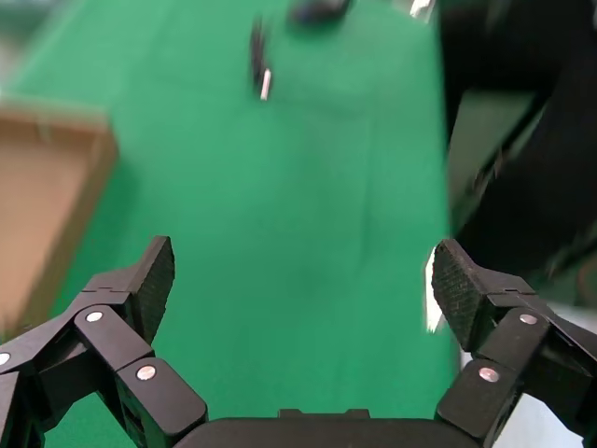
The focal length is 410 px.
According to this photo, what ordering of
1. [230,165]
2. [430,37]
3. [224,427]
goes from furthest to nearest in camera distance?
[430,37], [230,165], [224,427]

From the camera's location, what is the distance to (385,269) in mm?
438

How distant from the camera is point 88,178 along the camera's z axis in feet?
1.334

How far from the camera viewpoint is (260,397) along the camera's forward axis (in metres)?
0.357

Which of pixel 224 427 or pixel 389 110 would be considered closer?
pixel 224 427

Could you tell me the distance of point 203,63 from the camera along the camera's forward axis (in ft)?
1.864

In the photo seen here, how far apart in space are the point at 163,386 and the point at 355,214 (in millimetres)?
399

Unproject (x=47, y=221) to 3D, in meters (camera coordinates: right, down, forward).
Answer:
(-0.263, -0.002, 0.410)

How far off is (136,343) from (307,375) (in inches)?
11.88

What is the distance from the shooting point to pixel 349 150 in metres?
0.516

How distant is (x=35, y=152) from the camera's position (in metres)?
0.448

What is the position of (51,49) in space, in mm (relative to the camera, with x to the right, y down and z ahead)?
(-344, -244, 548)

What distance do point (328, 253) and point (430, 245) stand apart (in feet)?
0.383

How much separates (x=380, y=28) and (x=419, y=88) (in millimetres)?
139

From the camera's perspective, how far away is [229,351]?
0.375 m

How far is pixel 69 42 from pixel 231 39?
0.229 meters

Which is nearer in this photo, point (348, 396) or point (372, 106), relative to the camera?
point (348, 396)

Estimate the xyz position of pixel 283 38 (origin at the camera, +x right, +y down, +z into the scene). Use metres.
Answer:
(-0.024, -0.279, 0.613)

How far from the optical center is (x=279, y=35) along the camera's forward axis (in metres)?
0.617

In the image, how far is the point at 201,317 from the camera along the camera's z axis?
38.7 cm

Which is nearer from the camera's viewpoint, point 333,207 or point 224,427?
point 224,427

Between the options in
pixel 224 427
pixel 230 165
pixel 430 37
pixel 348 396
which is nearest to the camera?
pixel 224 427

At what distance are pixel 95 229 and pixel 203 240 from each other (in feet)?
0.376
